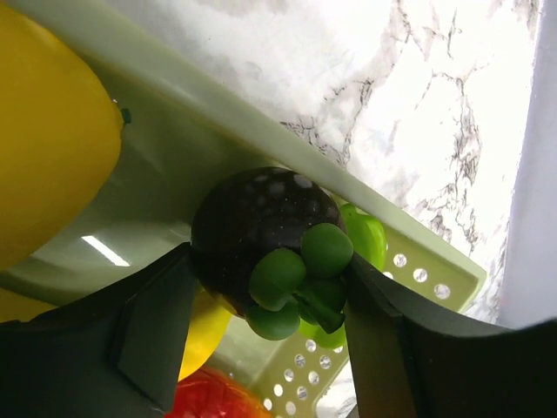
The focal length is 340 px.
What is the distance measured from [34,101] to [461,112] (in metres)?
0.267

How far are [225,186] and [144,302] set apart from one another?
0.057 m

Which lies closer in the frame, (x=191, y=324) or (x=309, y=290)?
(x=309, y=290)

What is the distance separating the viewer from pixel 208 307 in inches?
6.44

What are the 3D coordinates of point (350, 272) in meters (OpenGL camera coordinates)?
(0.024, -0.020, -0.119)

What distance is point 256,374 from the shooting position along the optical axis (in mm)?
263

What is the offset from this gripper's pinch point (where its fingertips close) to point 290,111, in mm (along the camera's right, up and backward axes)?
(11, 67, -13)

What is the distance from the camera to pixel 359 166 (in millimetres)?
214

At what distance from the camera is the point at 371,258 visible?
0.603ft

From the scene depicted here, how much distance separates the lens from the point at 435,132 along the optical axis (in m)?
0.244

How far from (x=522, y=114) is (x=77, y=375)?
38.3 centimetres

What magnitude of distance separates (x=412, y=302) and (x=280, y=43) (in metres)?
0.114

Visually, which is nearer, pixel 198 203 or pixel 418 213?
pixel 198 203

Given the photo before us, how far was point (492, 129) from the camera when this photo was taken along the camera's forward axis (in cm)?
29.2

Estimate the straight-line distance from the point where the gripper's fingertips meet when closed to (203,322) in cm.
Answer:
4.6

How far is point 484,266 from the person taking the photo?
50.2cm

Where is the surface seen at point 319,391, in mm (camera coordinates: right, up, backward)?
(27, -124, -236)

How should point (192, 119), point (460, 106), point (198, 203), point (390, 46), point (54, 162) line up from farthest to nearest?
1. point (460, 106)
2. point (390, 46)
3. point (198, 203)
4. point (192, 119)
5. point (54, 162)

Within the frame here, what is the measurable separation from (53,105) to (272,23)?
9.8 centimetres

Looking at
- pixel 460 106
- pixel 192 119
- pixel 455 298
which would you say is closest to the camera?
pixel 192 119

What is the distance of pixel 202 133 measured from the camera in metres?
0.137

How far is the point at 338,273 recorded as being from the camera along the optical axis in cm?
12.3

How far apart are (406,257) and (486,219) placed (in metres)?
0.247

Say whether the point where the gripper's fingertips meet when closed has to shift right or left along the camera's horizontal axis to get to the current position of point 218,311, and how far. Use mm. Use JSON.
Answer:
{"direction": "left", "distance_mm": 24}

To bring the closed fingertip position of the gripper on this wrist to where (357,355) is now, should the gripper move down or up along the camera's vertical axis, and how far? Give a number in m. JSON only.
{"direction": "down", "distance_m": 0.027}

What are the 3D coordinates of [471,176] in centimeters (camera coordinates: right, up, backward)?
(17.8, 3.4, -31.6)

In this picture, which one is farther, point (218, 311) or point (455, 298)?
point (455, 298)
